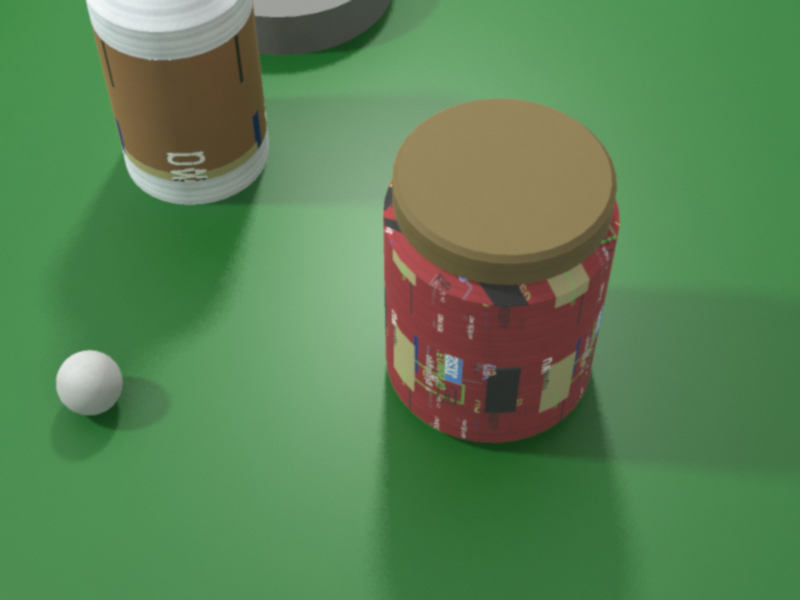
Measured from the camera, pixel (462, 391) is 0.47 m away.
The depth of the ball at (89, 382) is 0.50 m.
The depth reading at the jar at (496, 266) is 0.42 m.
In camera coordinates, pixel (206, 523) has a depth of 0.48 m.
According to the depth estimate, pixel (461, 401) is 0.48 m from the camera.
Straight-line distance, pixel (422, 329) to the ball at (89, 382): 0.13 m.
